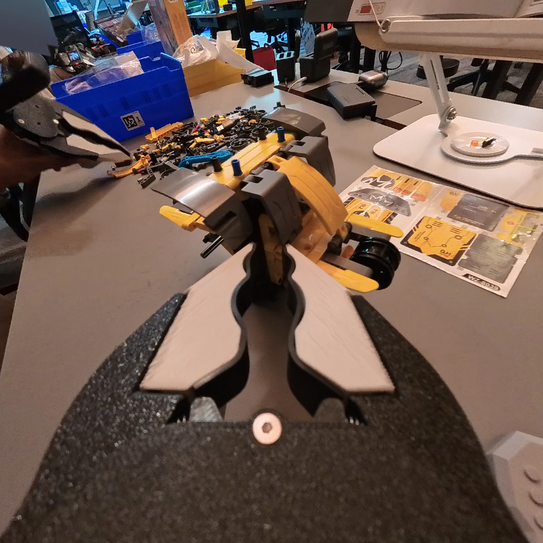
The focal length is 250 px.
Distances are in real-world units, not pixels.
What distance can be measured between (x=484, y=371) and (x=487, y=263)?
10.4 centimetres

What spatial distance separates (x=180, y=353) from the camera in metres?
0.073

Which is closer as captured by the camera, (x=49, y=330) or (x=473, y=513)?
(x=473, y=513)

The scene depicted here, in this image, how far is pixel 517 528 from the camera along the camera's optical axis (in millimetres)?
43

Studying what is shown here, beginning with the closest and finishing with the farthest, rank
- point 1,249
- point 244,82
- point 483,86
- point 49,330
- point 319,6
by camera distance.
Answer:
point 49,330, point 319,6, point 244,82, point 1,249, point 483,86

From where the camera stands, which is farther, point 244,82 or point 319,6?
point 244,82

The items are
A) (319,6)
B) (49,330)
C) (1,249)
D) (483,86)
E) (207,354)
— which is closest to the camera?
(207,354)

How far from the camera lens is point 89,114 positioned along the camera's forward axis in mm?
509

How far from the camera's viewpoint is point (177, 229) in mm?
325

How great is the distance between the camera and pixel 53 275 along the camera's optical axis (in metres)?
0.303

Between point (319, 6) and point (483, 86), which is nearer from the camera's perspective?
point (319, 6)

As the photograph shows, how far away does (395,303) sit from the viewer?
0.211 metres

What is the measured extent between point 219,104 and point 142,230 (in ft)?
1.563

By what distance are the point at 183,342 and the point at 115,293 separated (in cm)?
23.9

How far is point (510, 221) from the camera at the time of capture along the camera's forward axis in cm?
24.7

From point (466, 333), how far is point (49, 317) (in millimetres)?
386

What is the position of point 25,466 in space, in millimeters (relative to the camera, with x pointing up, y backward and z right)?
(-137, -176, -172)

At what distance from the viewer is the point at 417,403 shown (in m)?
0.060

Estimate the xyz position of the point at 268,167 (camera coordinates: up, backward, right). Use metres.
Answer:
(0.064, -0.152, -0.002)

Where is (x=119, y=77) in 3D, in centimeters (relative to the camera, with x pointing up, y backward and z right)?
(48.4, -62.1, -37.9)

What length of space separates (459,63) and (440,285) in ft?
12.347

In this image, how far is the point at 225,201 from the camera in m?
0.132

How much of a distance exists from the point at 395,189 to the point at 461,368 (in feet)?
0.718
